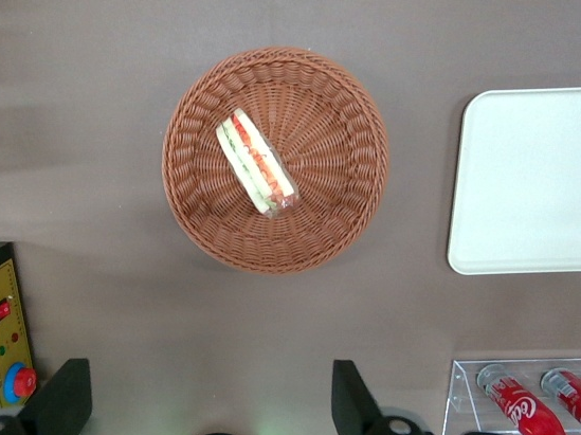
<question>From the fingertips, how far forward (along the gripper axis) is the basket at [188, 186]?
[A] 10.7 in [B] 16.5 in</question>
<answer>B</answer>
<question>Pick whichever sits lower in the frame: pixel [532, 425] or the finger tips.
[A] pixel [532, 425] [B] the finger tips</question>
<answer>A</answer>
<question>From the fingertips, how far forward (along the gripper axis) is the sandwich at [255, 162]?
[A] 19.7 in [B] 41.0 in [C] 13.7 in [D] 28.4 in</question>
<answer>C</answer>
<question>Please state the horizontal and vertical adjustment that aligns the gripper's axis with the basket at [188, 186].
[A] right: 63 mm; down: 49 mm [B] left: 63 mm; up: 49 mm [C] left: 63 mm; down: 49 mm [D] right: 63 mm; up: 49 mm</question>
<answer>B</answer>
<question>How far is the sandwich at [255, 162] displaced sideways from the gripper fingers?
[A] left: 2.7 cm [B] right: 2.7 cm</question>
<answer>B</answer>
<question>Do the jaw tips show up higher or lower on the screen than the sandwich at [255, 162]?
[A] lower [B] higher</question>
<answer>A</answer>
